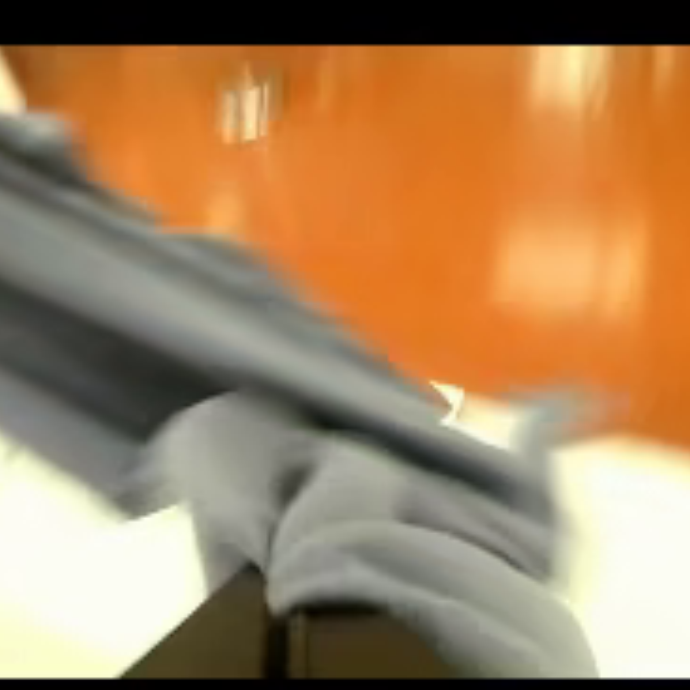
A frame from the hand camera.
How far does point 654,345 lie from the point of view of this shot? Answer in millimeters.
~748 millimeters
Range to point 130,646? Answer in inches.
~29.8 inches
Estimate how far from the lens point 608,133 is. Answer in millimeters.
~653 millimeters
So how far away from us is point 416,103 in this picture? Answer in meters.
~0.682 meters
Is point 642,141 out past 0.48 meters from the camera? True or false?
true
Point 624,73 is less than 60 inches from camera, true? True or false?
true
